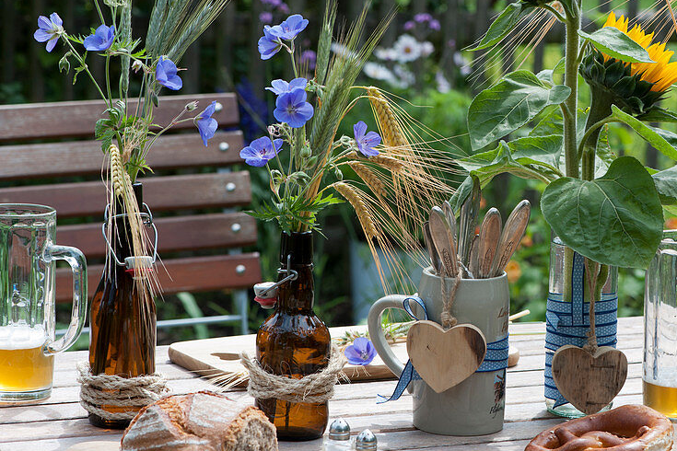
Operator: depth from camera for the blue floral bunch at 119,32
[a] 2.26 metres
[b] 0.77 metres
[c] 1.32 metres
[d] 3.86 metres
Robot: c
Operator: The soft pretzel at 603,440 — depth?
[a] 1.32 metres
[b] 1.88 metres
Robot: a
